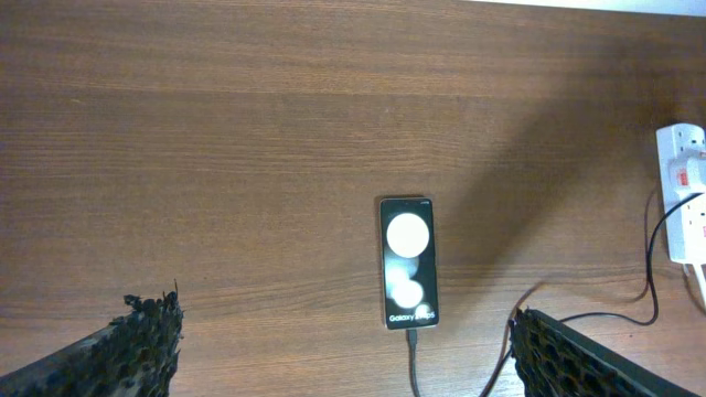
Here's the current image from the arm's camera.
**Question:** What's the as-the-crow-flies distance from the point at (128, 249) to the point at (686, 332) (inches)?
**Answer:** About 30.5 inches.

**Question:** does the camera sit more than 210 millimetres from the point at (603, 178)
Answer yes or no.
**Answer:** Yes

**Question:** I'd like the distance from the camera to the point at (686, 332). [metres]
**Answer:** Roughly 0.525 metres from the viewpoint.

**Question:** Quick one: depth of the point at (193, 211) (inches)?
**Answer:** I'd say 16.9 inches.

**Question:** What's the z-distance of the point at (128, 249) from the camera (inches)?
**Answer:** Its depth is about 16.2 inches.

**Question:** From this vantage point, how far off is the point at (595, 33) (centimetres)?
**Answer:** Estimated at 55.3 centimetres.

